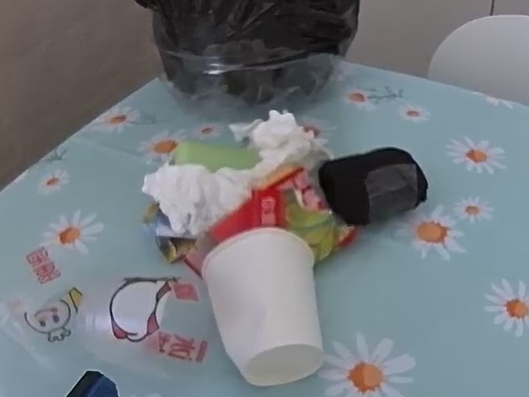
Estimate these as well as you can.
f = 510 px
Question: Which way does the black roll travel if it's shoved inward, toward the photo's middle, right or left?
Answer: left

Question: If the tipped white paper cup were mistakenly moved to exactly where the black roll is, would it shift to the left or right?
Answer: right

